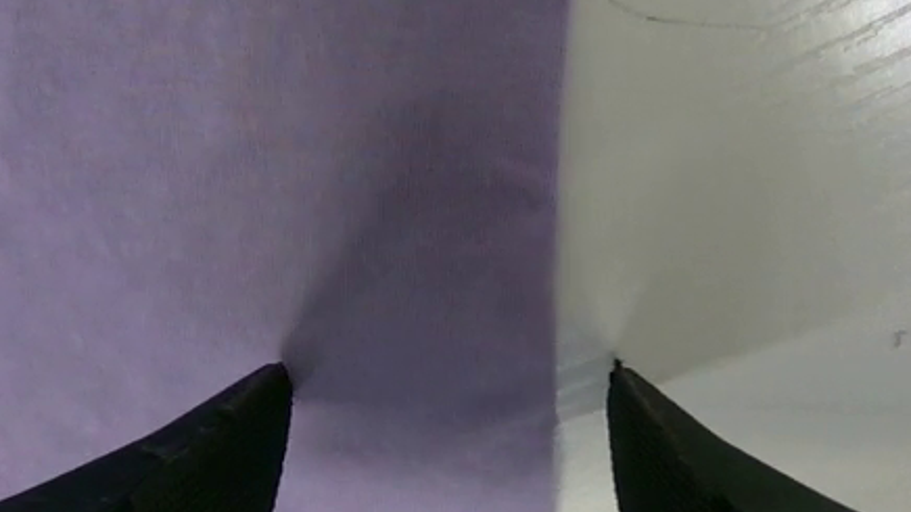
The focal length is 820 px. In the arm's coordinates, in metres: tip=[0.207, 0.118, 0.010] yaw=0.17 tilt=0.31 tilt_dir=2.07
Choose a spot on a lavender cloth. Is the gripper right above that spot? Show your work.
Lavender cloth: at (178, 74)
Spot straight below the gripper: (447, 380)
Offset right in the picture ≈ -0.039 m
Offset up in the picture ≈ 0.057 m
Picture right, in the arm's axes = (cos(yaw), sin(yaw)) = (cos(0.17), sin(0.17)) = (0.986, 0.169)
Picture up, in the arm's axes = (-sin(yaw), cos(yaw)) = (-0.169, 0.986)
Move = offset right × picture right + offset up × picture up = -0.039 × (0.986, 0.169) + 0.057 × (-0.169, 0.986) = (-0.048, 0.050) m
New position = tip + move = (0.207, 0.118) + (-0.048, 0.050) = (0.159, 0.168) m
Distance to move = √((-0.048)² + 0.050²) = 0.069 m
Lined up (within 0.02 m)? 0.069 ≥ 0.02, so no
